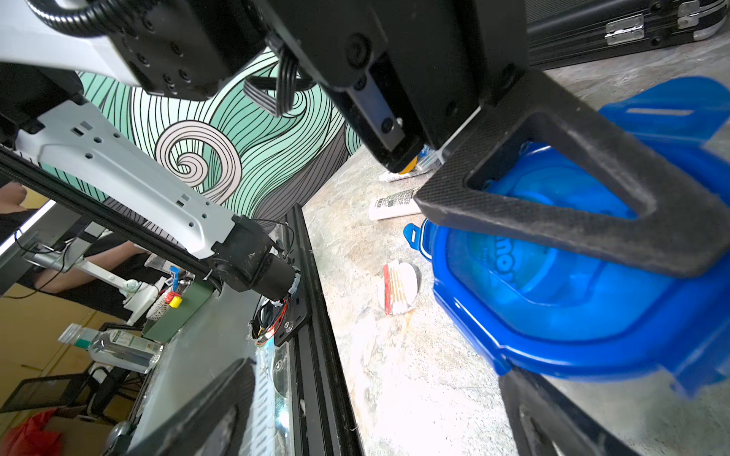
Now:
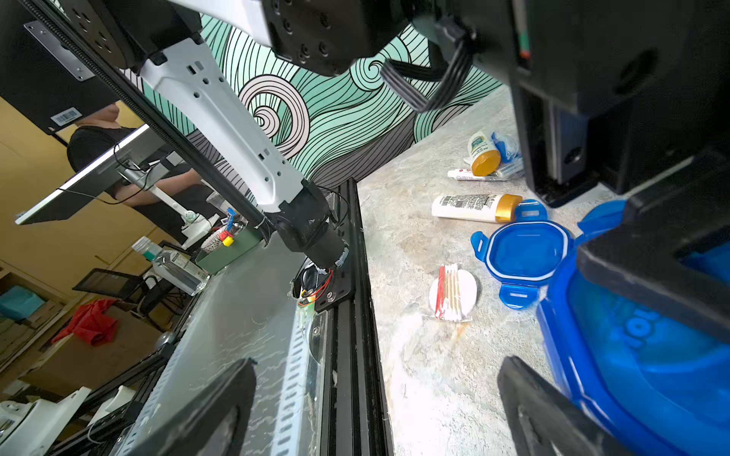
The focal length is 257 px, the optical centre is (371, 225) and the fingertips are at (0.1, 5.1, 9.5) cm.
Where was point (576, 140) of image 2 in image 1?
[382, 113]
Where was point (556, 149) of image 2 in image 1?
[371, 123]
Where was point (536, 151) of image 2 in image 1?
[363, 129]
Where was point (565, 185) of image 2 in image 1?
[398, 151]
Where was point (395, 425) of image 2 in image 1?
[363, 431]
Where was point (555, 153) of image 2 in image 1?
[373, 127]
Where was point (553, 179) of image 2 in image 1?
[386, 149]
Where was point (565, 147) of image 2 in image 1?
[376, 120]
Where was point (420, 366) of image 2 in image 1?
[379, 365]
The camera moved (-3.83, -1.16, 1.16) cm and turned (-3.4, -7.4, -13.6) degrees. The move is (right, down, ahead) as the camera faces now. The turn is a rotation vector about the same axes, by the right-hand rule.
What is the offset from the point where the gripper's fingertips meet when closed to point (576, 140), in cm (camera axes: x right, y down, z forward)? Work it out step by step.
In image 1: (382, 113)
Lens distortion: small
Without the rotation = (382, 113) rotated by (3.4, 7.4, 13.6) degrees = (446, 102)
Disparity in x = 446 - 576 = -130 px
Pixels from centre = 446 - 371 = 75 px
Depth = (focal length * move right - pixels from centre * move ahead) / disparity = (257 * (-3.83) - 75 * 1.16) / (-130) = (-984.31 - 87) / (-130) = -1071.31 / (-130) = 8.2 cm
Right of the camera: about 6.6 cm
Down from the camera: about -2.5 cm
Offset = (right, down, depth) - fingertips = (6.6, -2.5, 8.2) - (0.1, 5.1, 9.5) = (6.5, -7.6, -1.3) cm
Would closing now pinch that exact spot? no
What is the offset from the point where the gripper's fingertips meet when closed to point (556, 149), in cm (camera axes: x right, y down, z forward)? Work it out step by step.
In image 1: (371, 123)
Lens distortion: small
Without the rotation = (371, 123) rotated by (3.4, 7.4, 13.6) degrees = (431, 110)
Disparity in x = 431 - 556 = -125 px
Pixels from centre = 431 - 371 = 60 px
Depth = (focal length * move right - pixels from centre * move ahead) / disparity = (257 * (-3.83) - 60 * 1.16) / (-125) = (-984.31 - 69.6) / (-125) = -1053.91 / (-125) = 8.4 cm
Right of the camera: about 6.0 cm
Down from the camera: about -2.3 cm
Offset = (right, down, depth) - fingertips = (6.0, -2.3, 8.4) - (0.1, 5.1, 9.5) = (5.9, -7.4, -1.1) cm
Would closing now pinch that exact spot? no
